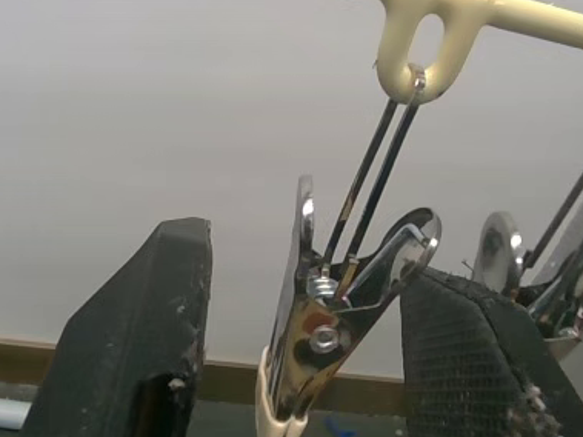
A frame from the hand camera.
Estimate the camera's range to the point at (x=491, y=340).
approximately 3.0 inches
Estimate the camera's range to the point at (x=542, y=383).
approximately 2.8 inches
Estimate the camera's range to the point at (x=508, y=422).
approximately 2.7 inches
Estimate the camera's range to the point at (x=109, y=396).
approximately 2.4 inches
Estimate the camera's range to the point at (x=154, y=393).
approximately 2.5 inches
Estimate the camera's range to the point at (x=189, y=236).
approximately 3.4 inches
